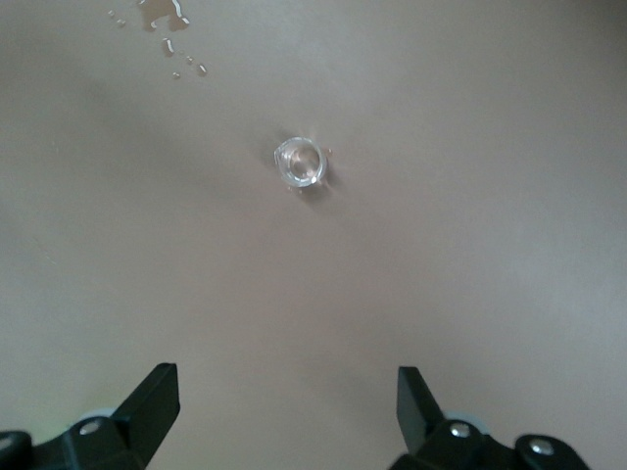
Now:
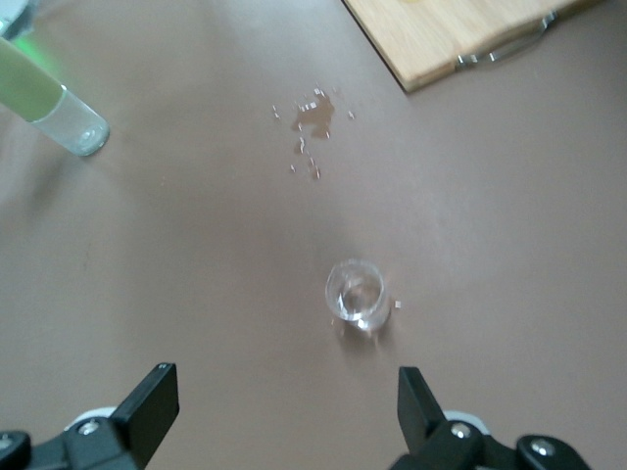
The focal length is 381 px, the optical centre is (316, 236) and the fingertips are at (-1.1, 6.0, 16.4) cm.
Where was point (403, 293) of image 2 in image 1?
[330, 140]
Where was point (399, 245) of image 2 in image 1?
[308, 104]
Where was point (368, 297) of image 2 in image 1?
[306, 157]
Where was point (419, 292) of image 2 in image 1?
[342, 134]
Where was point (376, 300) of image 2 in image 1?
[318, 161]
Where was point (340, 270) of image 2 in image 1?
[280, 153]
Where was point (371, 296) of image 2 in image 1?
[308, 155]
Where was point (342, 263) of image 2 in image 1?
[279, 148]
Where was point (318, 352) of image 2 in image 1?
[292, 214]
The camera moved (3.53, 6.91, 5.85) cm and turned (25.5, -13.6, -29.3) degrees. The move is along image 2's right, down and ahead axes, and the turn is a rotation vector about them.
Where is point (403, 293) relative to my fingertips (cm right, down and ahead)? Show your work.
Match in image 1: (330, 140)
Lens distortion: small
Corrected for the turn = (330, 140) rotated by (-25.5, 13.6, 29.3) degrees = (424, 350)
Parallax in y = 350 - 293 = 57 px
Pixels from centre = 350 - 236 = 114 px
Depth = (focal length * move down - pixels from centre * move ahead) / parallax = (381 * 6.91 - 114 * 5.85) / 57 = (2632.71 - 666.9) / 57 = 1965.81 / 57 = 34.5 cm
Right of the camera = (x - centre x) * depth / focal length = (403 - 316) * 34.5 / 381 = 7.9 cm
Down from the camera = (y - centre y) * depth / focal length = (293 - 236) * 34.5 / 381 = 5.2 cm
From the fingertips = (right, down, depth) - fingertips = (7.9, 5.2, 34.5) - (-1.1, 6.0, 16.4) = (9.0, -0.8, 18.1) cm
Between the fingers? no
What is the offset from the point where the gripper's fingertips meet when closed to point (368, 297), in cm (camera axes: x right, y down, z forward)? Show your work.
Match in image 1: (306, 157)
Lens distortion: small
Corrected for the turn = (306, 157) rotated by (-25.5, 13.6, 29.3) degrees = (393, 352)
Parallax in y = 352 - 297 = 55 px
Pixels from centre = 352 - 236 = 116 px
Depth = (focal length * move down - pixels from centre * move ahead) / parallax = (381 * 6.91 - 116 * 5.85) / 55 = (2632.71 - 678.6) / 55 = 1954.11 / 55 = 35.5 cm
Right of the camera = (x - centre x) * depth / focal length = (368 - 316) * 35.5 / 381 = 4.8 cm
Down from the camera = (y - centre y) * depth / focal length = (297 - 236) * 35.5 / 381 = 5.7 cm
From the fingertips = (right, down, depth) - fingertips = (4.8, 5.7, 35.5) - (-1.1, 6.0, 16.4) = (5.9, -0.3, 19.1) cm
Between the fingers? no
